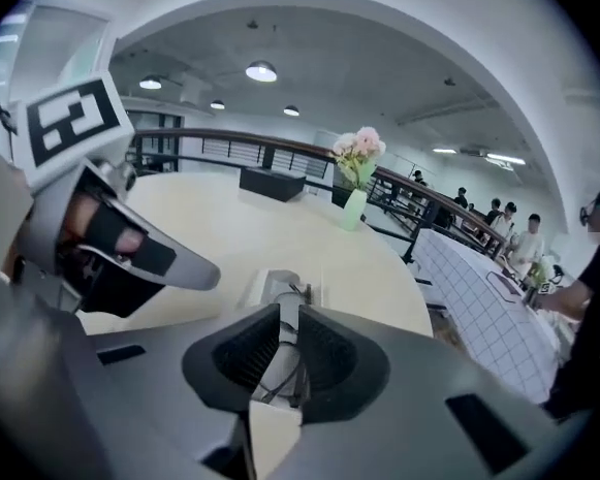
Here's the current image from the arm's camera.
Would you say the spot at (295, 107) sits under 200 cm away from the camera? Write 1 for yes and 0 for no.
0
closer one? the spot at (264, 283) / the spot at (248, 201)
The spot at (264, 283).
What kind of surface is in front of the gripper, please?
A light-coloured, rounded tabletop
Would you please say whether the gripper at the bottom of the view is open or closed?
Nearly closed
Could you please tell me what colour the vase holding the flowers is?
Pale green
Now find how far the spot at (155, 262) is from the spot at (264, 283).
14.3 cm.
